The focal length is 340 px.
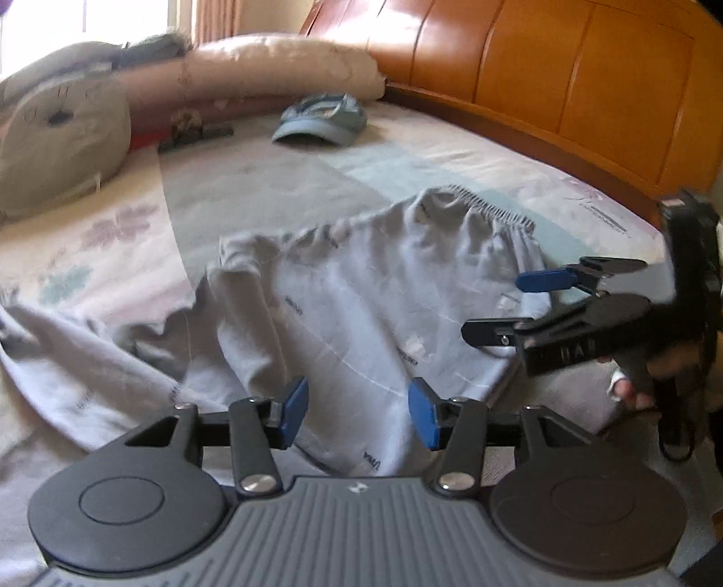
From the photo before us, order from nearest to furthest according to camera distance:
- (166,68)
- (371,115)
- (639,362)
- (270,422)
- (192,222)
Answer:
(270,422), (639,362), (192,222), (166,68), (371,115)

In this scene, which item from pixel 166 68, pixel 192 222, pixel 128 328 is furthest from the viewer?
pixel 166 68

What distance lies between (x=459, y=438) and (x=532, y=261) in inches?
10.44

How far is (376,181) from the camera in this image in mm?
425

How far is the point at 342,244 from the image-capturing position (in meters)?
0.292

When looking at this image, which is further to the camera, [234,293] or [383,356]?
[383,356]

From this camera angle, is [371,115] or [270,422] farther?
[371,115]

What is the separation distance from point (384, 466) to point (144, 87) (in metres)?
0.802

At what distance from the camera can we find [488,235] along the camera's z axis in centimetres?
31.8

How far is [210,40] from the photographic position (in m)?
1.534

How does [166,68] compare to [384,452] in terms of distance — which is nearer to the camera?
[384,452]

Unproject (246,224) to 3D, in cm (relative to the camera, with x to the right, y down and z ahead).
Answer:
(-11.3, -8.0, 32.9)

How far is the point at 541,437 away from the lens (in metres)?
0.068

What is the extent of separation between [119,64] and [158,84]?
0.497 feet

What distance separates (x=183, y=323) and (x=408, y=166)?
411mm

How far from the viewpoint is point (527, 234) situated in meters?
0.300

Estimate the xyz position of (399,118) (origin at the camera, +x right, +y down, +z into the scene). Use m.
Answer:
(0.108, -0.464, 0.755)

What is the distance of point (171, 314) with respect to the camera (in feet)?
0.654

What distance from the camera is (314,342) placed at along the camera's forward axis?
0.213 metres

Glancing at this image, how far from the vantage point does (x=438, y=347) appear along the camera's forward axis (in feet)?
0.720

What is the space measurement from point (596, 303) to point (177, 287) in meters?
0.300

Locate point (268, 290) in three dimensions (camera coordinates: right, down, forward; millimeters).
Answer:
(-65, -9, 242)

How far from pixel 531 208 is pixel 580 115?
0.374 metres
